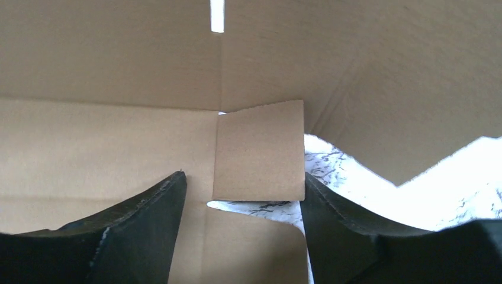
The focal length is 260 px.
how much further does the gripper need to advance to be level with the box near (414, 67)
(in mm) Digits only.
7
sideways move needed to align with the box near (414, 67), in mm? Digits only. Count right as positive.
72
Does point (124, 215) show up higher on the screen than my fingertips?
no
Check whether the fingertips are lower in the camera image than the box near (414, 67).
yes
